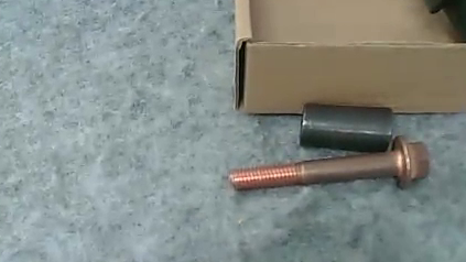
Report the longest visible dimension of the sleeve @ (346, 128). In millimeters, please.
Somewhere around 36 millimeters.
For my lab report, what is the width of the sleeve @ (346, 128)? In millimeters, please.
Probably around 18 millimeters.
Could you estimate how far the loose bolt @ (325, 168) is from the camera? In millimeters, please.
Depth: 201 millimeters.
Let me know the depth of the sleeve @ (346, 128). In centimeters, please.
Estimated at 20.5 centimeters.
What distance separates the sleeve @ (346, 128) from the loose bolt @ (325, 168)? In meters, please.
Roughly 0.020 meters.
